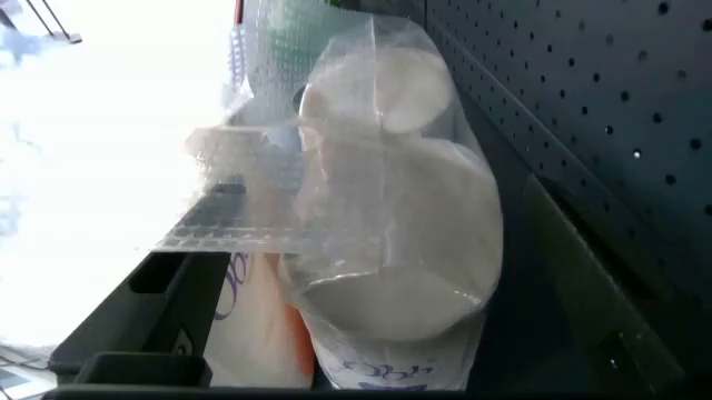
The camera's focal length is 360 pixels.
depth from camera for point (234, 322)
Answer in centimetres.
about 16.3 cm
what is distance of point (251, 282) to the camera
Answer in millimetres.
about 175 mm
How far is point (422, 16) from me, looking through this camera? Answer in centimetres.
about 52.1 cm
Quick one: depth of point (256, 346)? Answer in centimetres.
about 18.0 cm
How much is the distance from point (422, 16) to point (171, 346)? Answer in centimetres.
about 55.3 cm
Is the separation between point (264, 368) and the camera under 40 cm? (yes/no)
yes
